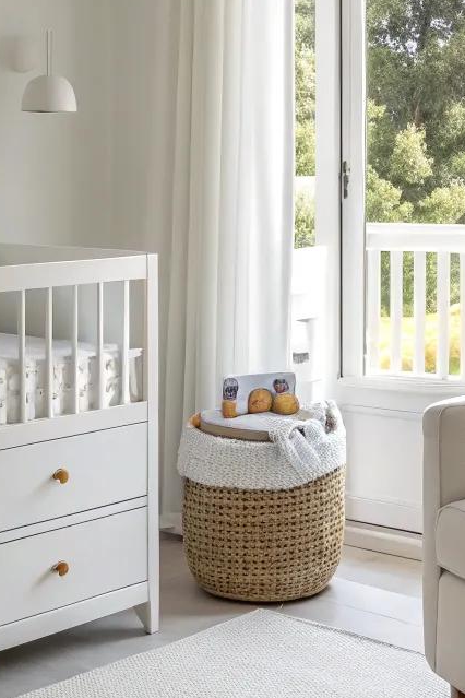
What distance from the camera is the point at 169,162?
407 cm

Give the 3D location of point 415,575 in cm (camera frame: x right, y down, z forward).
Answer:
(51, 62, 371)

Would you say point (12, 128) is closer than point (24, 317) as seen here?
No

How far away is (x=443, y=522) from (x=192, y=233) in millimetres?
1618

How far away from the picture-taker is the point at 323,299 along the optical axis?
4119 millimetres

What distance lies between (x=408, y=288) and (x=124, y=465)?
1.20 meters

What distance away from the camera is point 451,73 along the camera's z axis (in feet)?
12.4

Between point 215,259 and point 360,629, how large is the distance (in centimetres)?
122

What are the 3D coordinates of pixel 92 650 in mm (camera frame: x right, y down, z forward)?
(-333, 708, 3178)

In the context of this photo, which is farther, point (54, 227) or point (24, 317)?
point (54, 227)

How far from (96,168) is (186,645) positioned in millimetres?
1778

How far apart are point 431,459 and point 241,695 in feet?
2.21

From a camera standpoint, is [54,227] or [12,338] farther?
[54,227]

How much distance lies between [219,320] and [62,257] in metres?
0.62

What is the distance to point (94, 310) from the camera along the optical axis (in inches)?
142

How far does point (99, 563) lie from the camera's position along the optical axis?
3168mm

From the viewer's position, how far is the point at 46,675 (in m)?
3.02

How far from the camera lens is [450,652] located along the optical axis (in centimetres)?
265

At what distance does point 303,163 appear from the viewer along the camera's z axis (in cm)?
414

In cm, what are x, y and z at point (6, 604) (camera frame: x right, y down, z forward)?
(-50, 56, 297)

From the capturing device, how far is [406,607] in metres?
3.43
